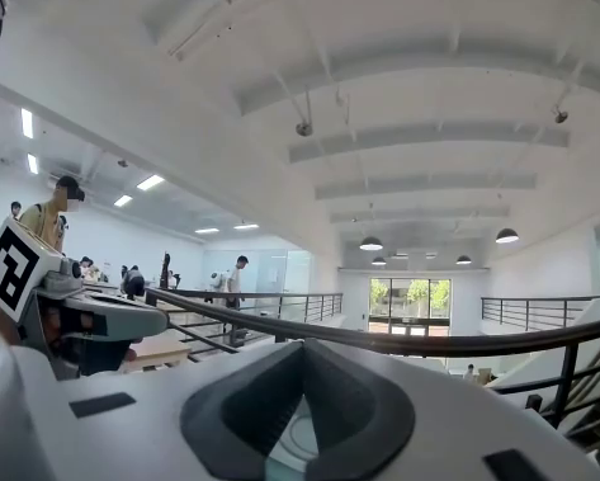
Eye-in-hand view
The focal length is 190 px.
### Along the viewing direction, how far away is the spot at pixel [232, 201]?
2.61 m

### Find the depth of the spot at pixel [433, 279].
5.10 m

### Estimate the camera's range to the spot at pixel [270, 189].
3.40 m

### Give the depth of the spot at pixel [390, 108] relative to the camera.
2.41 m

### please estimate depth for the spot at pixel [368, 185]
4.21 m

### For the log: distance between the spot at pixel [270, 189] and the spot at pixel [390, 108]?
2.39 m

